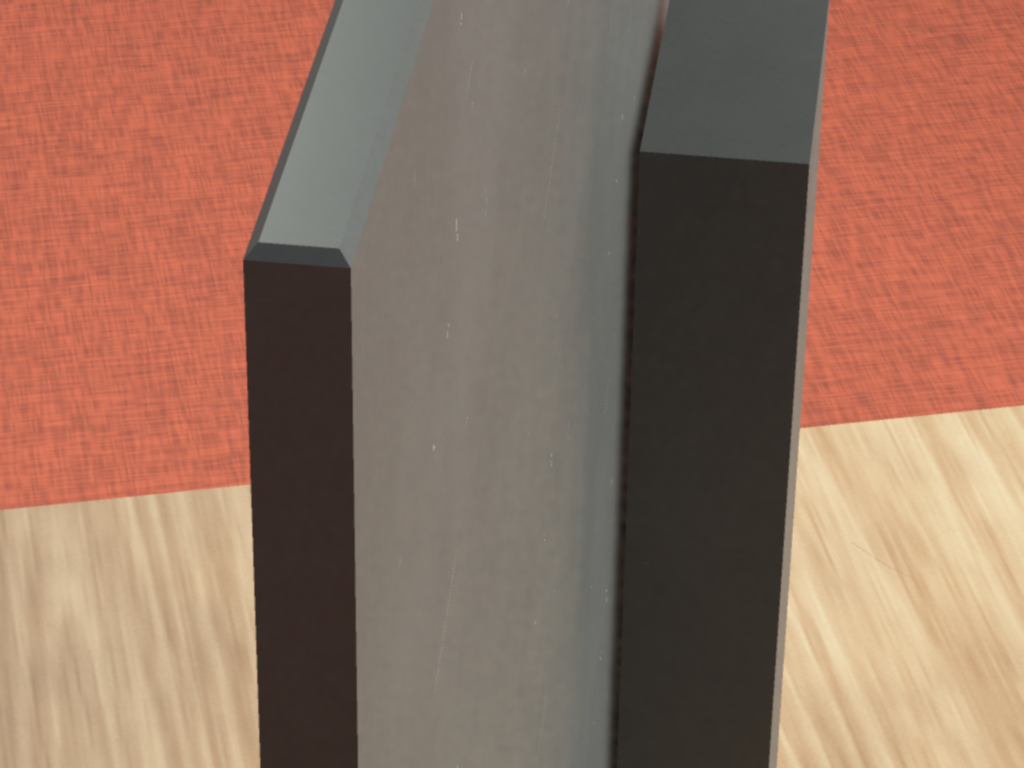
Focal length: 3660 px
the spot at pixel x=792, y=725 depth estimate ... 0.869 m.
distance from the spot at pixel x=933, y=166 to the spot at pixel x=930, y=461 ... 1.357 m.
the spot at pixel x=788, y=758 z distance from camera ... 0.859 m.
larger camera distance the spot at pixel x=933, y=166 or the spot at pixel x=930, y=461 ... The spot at pixel x=933, y=166.
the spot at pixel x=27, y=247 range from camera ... 2.206 m.
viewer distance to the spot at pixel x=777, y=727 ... 0.648 m.
